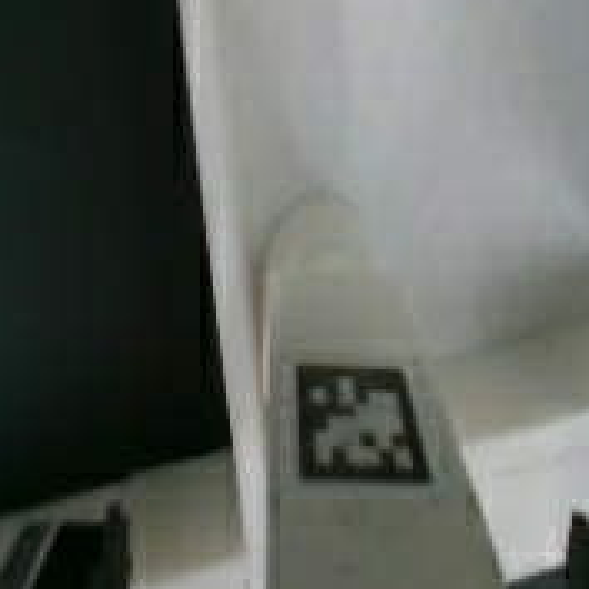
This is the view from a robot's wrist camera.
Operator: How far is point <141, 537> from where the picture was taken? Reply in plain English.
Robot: Looks like 5.8 inches.
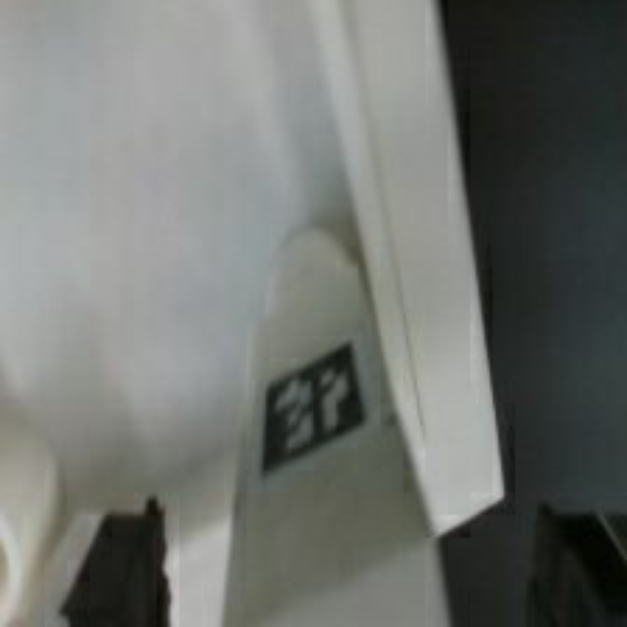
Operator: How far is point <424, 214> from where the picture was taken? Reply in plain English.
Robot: Looks like 4.8 inches.
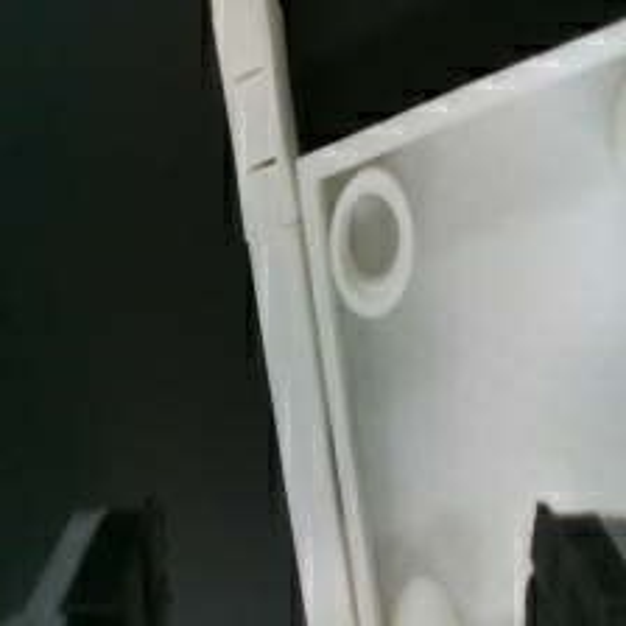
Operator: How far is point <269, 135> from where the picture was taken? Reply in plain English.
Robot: Looks like 7.0 inches.
